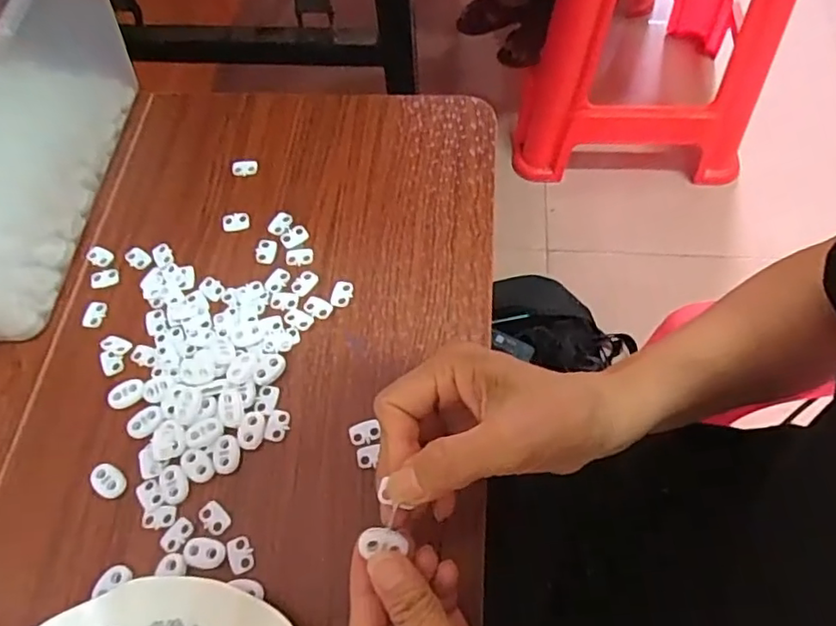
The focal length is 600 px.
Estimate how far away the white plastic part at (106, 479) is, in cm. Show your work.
Opposite edges: (89, 481), (127, 481)
True span: about 2.2 cm
Span in pixels = 127 - 89 = 38 px
Distance from the camera = focal length * true span / span in pixels = 600 * 2.2 / 38 = 34.7 cm
